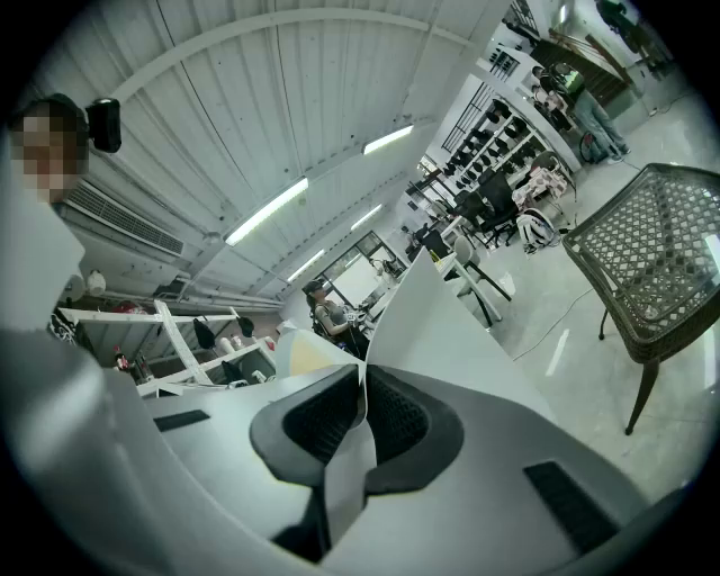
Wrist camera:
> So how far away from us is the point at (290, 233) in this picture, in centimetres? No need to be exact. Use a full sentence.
The point at (290, 233) lies at roughly 329 cm from the camera.
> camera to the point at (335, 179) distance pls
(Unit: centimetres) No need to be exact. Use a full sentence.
Looking through the camera, the point at (335, 179) is about 287 cm away.
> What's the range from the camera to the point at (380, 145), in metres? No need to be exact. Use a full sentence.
The point at (380, 145) has a depth from the camera of 2.26 m.
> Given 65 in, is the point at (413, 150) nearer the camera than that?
Nope.
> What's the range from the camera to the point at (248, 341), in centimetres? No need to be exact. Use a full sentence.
The z-distance from the camera to the point at (248, 341) is 169 cm.
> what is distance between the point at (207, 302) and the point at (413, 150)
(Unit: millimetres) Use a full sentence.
The Euclidean distance from the point at (207, 302) to the point at (413, 150) measures 5613 mm.
